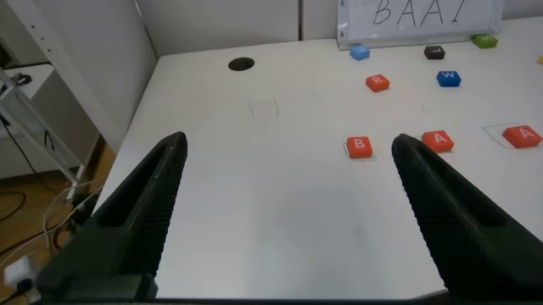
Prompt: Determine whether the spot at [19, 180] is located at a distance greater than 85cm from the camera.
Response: yes

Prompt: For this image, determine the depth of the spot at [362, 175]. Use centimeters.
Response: approximately 37.5cm

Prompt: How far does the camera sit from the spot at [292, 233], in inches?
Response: approximately 12.8in

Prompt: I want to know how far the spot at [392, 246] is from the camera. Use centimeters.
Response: approximately 30.5cm

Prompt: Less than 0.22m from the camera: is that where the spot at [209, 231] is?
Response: no

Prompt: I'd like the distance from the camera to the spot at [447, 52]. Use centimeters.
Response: approximately 57.4cm

